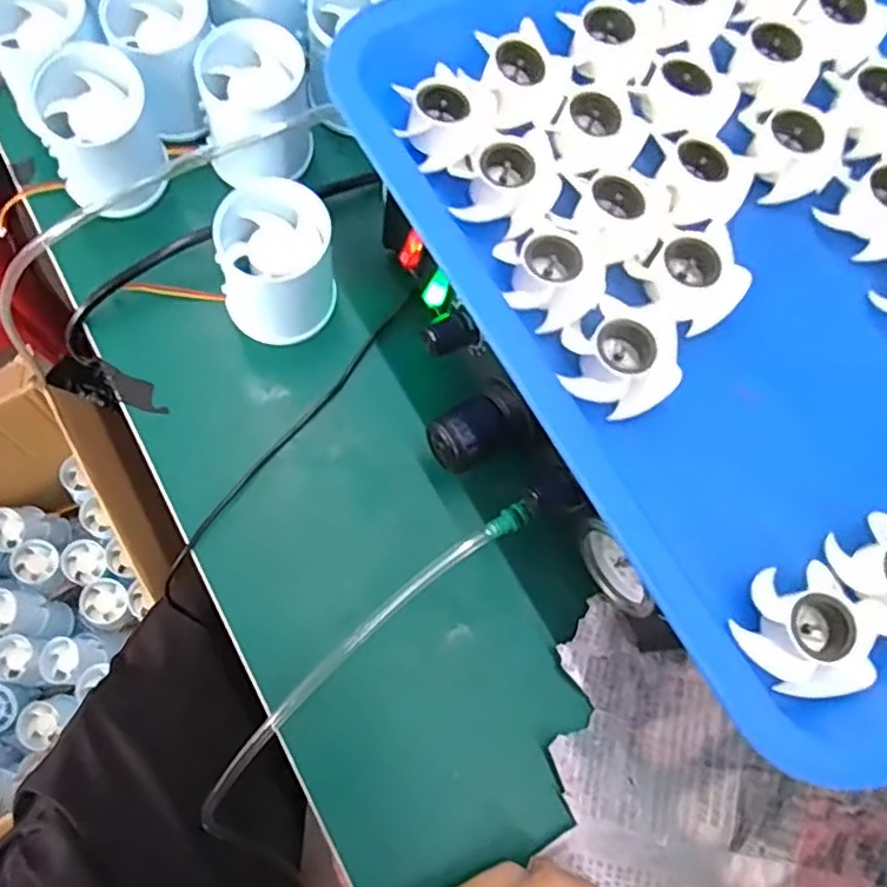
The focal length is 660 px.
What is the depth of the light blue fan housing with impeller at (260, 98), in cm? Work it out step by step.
Edges: (239, 18), (239, 185)
Physical span ≈ 8.4 cm
Span in the image = 185 - 18 = 167 px
Distance = focal length · physical span / span in the image = 660 · 8.4 / 167 = 33.2 cm
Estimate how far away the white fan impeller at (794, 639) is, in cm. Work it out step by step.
Edges: (730, 632), (877, 632)
Physical span ≈ 5.0 cm
Span in the image = 877 - 730 = 147 px
Distance = focal length · physical span / span in the image = 660 · 5.0 / 147 = 22.4 cm
